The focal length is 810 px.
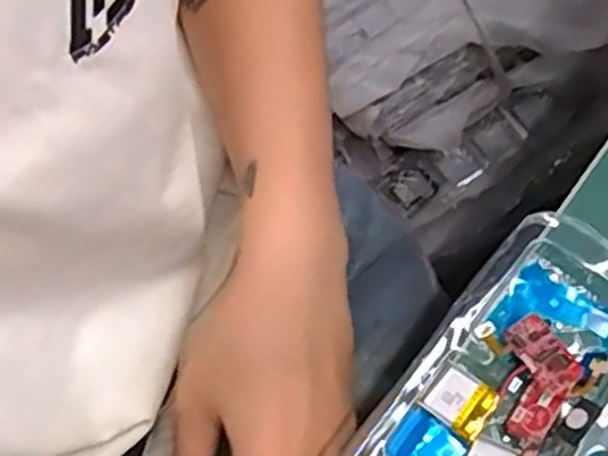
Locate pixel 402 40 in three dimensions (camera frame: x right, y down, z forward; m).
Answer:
(0.095, -0.181, 0.783)

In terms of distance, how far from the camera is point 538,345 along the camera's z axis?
0.867 feet

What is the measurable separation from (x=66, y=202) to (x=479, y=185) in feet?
2.198

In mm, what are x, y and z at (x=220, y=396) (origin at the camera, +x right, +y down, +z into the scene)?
(-32, 66, 320)

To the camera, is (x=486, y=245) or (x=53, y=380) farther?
(x=486, y=245)

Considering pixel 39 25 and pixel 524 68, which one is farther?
pixel 524 68

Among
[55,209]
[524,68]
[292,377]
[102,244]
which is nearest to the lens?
[55,209]

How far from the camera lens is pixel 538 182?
96.5 centimetres

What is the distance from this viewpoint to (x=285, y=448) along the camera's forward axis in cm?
31.3

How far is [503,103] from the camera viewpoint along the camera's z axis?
87.2 cm

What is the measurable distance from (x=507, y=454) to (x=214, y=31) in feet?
0.723

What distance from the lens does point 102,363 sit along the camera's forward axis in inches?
12.84

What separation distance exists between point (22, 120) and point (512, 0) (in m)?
0.674

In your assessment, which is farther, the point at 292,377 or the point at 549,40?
the point at 549,40

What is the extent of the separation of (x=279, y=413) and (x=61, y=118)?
14.1 centimetres

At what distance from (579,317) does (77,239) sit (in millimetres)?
171

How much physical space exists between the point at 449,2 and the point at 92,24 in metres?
0.599

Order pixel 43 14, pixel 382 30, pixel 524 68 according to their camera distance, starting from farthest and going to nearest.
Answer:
pixel 524 68 > pixel 382 30 > pixel 43 14

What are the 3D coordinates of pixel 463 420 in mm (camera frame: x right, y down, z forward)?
(51, 62, 257)

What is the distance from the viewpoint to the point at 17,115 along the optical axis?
22.5 cm

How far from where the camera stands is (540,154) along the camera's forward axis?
0.948 m

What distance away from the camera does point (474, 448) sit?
0.835 ft

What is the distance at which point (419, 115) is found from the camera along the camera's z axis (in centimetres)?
83.5
